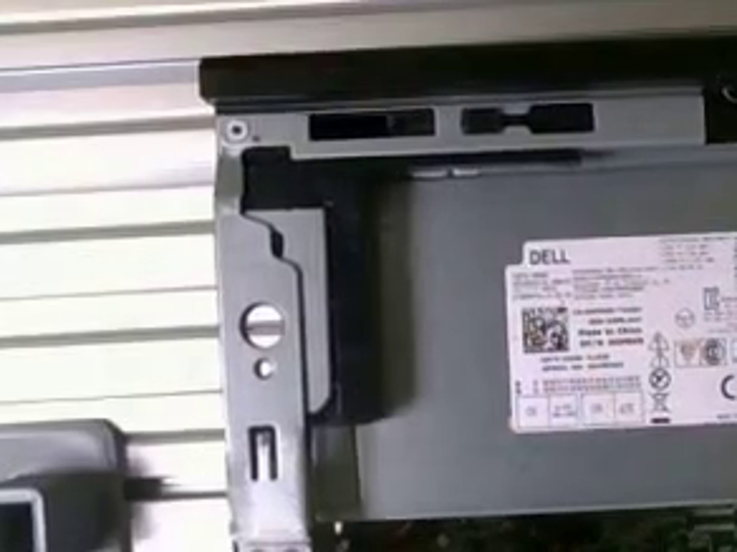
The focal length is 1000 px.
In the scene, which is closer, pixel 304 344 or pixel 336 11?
pixel 304 344

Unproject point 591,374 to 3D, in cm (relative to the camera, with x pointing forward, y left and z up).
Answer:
(21.7, -5.0, -2.2)

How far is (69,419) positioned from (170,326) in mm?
52

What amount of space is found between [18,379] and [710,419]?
0.28 meters

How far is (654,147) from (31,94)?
27.1 cm

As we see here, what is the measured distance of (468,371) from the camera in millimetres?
220

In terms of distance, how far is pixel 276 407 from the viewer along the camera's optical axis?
211mm

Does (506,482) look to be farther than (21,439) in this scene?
No

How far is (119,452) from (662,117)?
0.26m

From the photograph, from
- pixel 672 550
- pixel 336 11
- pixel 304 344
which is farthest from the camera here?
pixel 336 11

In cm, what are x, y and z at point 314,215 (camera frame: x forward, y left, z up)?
(21.4, 1.1, 1.2)

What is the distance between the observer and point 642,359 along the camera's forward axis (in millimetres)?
216

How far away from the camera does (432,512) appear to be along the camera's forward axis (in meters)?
0.22

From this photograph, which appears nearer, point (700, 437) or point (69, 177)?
point (700, 437)

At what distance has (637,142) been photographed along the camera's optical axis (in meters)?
0.21

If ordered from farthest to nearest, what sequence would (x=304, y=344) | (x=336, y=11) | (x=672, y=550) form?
(x=336, y=11), (x=672, y=550), (x=304, y=344)

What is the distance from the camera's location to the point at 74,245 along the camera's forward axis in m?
0.40

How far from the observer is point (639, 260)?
217 millimetres

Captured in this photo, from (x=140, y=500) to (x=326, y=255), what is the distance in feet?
0.69

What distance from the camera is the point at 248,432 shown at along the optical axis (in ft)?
0.69

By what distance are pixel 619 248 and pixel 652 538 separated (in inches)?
6.78

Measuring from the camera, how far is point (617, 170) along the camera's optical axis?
21.9 centimetres

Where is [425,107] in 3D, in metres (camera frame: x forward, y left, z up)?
(0.216, -0.013, 0.035)
